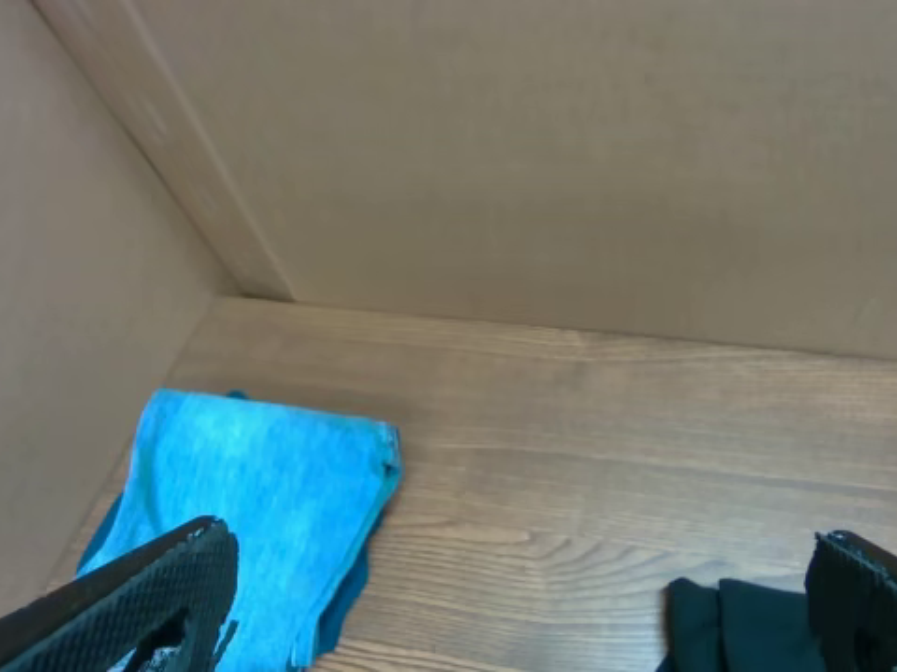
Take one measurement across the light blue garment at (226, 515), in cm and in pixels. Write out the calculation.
Physical span ≈ 21.6 cm
Opposite edges: (129, 477), (350, 565)
Span in pixels = √((350 - 129)² + (565 - 477)²) = 238 px
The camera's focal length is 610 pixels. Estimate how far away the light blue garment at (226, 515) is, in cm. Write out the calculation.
Depth = focal length × physical span / span in pixels = 610 × 21.6 / 238 = 55.4 cm
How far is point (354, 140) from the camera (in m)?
0.561
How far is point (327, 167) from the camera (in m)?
0.592
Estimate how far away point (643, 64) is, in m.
0.456
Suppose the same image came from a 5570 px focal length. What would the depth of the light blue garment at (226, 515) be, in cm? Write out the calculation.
Depth = focal length × physical span / span in pixels = 5570 × 21.6 / 238 = 505.5 cm
